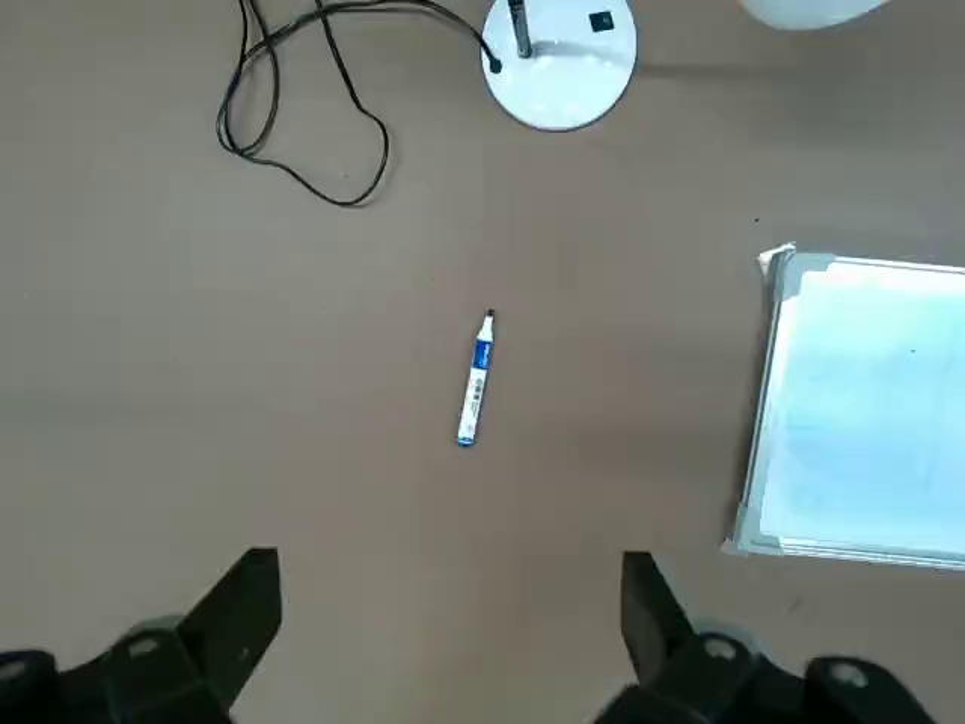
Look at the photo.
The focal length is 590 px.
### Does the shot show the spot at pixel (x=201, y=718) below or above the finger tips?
The spot at pixel (x=201, y=718) appears below the finger tips in the shot.

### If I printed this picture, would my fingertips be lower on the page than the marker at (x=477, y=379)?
Yes.

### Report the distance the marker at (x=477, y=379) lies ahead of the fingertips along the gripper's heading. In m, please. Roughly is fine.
The gripper's remaining advance to be level with the marker at (x=477, y=379) is 0.41 metres.

